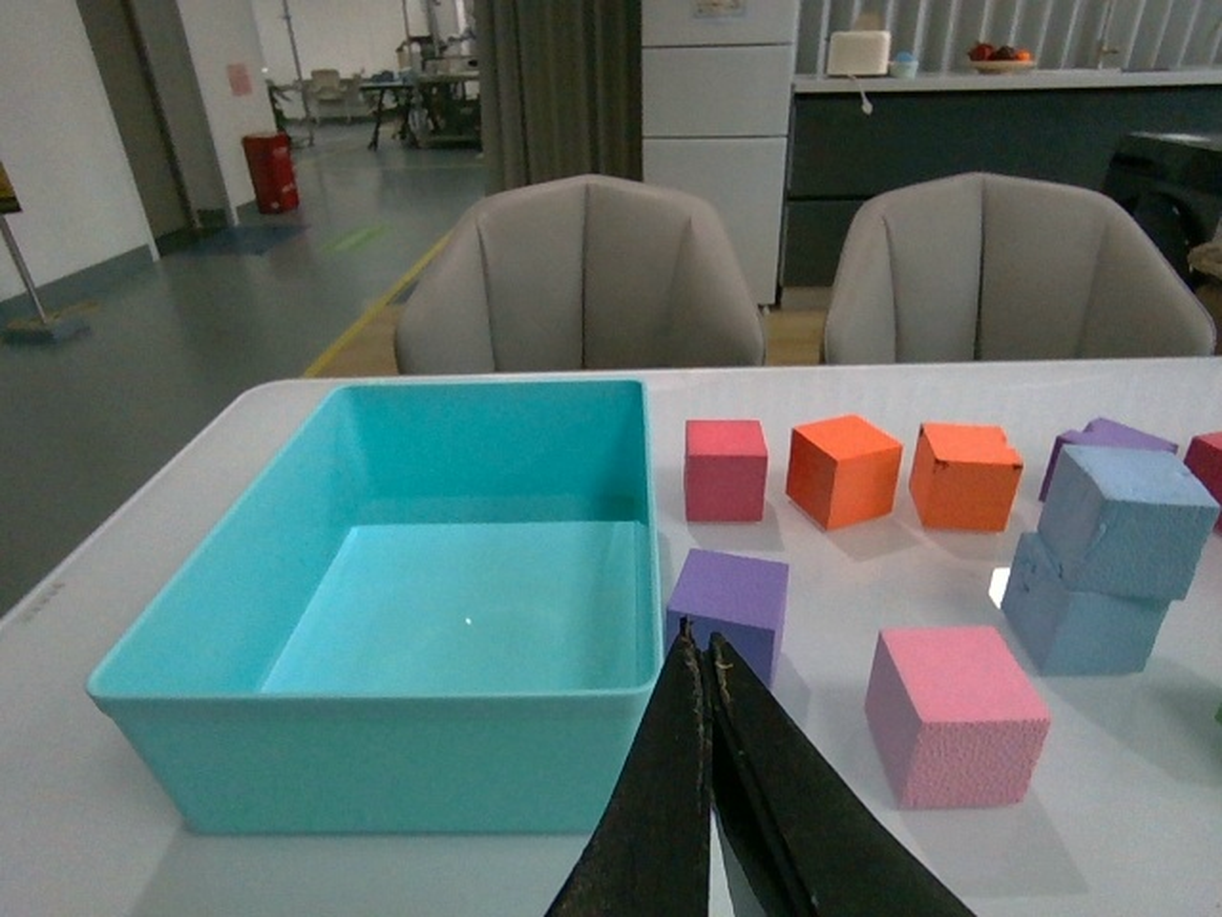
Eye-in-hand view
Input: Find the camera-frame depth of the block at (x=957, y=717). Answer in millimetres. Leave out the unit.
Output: 335
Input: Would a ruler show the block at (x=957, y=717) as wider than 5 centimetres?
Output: yes
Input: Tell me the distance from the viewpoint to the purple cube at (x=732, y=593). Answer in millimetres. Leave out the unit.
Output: 413
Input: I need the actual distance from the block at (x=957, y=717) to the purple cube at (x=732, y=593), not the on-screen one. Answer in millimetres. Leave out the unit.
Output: 125
